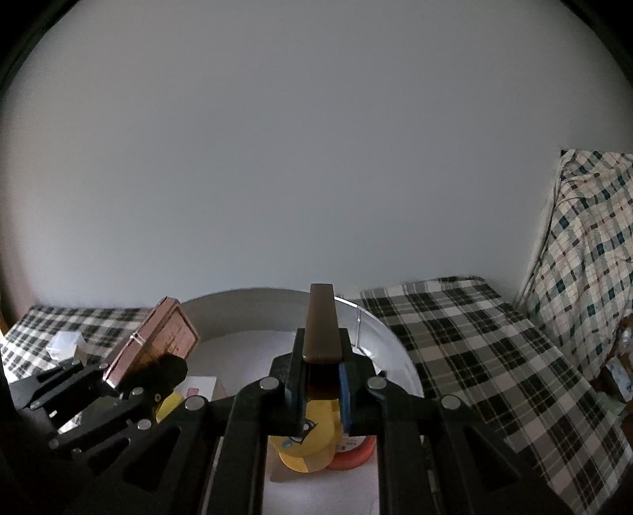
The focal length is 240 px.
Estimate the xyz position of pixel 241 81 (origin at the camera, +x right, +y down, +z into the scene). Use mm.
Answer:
(-97, -235, 220)

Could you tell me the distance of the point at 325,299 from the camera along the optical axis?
0.133 meters

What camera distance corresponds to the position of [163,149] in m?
0.244

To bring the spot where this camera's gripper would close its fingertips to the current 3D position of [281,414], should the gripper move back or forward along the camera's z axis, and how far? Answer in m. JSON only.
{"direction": "back", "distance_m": 0.059}

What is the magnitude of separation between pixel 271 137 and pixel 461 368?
0.339 meters

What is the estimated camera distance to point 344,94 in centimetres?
24.1

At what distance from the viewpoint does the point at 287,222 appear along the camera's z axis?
12.16 inches

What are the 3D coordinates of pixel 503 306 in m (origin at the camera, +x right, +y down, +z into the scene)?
(0.282, 0.054, 0.293)

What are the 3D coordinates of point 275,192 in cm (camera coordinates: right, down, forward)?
(-5.6, -9.9, 29.0)

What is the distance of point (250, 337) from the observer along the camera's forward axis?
265mm

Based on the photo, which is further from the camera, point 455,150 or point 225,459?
point 455,150

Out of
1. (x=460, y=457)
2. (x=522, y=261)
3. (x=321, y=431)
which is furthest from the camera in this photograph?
(x=522, y=261)

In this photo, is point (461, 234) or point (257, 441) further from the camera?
point (461, 234)

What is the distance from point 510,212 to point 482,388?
1.064ft

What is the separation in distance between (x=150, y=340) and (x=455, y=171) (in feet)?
1.296

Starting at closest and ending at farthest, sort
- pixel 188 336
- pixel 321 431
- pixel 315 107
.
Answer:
pixel 321 431, pixel 188 336, pixel 315 107

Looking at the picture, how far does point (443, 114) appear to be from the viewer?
0.255 m

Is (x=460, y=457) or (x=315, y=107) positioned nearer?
(x=460, y=457)

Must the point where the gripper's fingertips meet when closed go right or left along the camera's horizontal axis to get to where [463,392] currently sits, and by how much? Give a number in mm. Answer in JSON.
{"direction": "right", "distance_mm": 136}

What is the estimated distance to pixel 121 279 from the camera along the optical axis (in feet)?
1.028

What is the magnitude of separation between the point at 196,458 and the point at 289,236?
28.9 cm

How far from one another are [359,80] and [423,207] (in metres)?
0.196

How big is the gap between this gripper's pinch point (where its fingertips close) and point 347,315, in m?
0.104

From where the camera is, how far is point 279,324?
26.9 cm

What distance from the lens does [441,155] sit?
28.4cm

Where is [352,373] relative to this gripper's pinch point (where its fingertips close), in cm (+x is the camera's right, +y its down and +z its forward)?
(1.1, 0.2, -4.3)

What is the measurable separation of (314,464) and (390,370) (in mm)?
110
